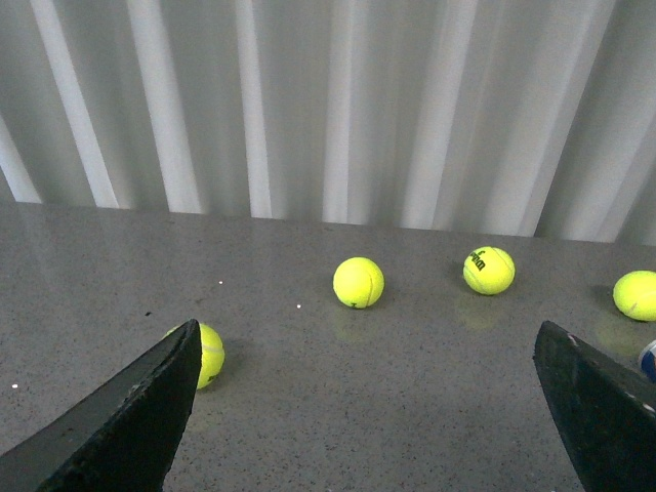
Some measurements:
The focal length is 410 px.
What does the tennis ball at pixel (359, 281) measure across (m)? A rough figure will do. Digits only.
0.07

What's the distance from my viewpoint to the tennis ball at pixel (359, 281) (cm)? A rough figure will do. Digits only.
52

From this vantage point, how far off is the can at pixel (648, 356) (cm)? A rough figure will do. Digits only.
47

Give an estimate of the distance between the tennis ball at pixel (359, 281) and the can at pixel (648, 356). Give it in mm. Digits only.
347

